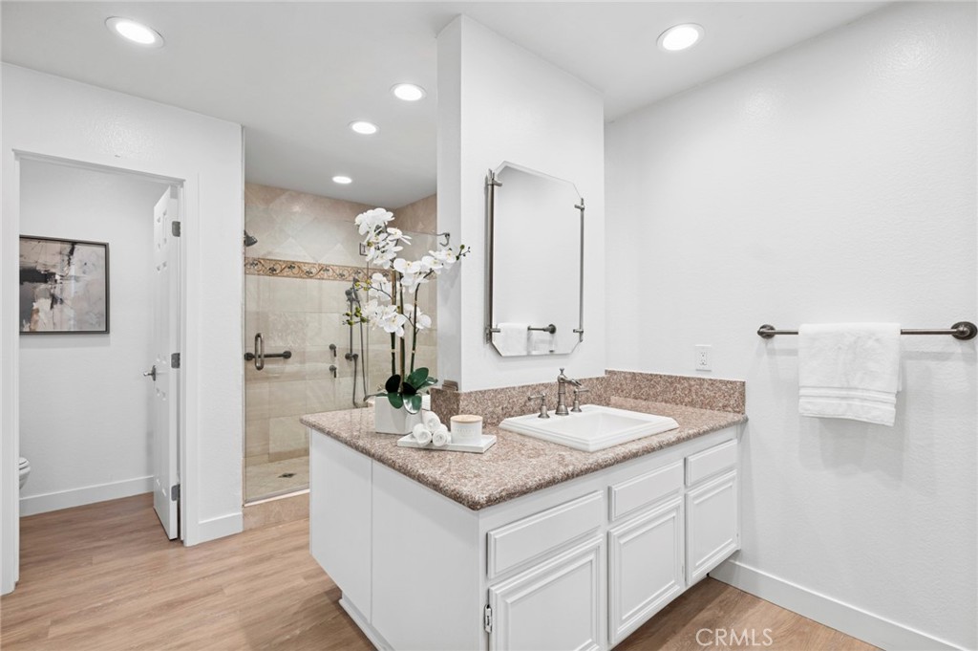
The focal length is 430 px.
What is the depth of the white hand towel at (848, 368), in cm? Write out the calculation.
Endpoints: (848, 323), (848, 420)
True span ≈ 37.9 cm
Apparent span = 420 - 323 = 97 px
Depth = focal length * true span / apparent span = 430 * 37.9 / 97 = 168.0 cm
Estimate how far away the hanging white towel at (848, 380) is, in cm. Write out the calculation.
Endpoints: (850, 323), (850, 420)
True span ≈ 38.0 cm
Apparent span = 420 - 323 = 97 px
Depth = focal length * true span / apparent span = 430 * 38.0 / 97 = 168.5 cm
